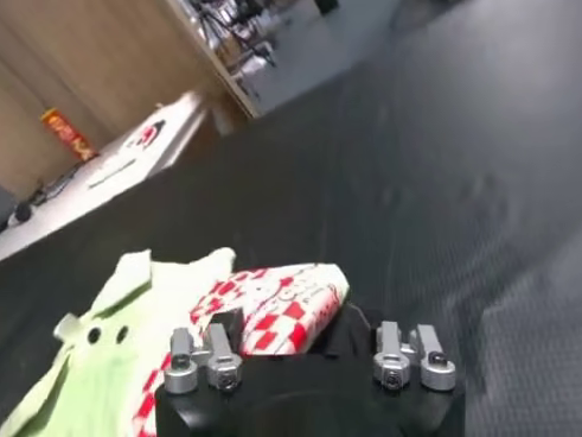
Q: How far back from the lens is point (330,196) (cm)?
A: 34.1
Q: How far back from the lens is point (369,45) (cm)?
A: 313.7
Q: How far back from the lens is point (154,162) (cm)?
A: 88.2
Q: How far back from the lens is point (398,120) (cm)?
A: 36.5
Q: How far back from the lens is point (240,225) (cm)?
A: 39.8
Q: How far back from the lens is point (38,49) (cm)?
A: 136.5
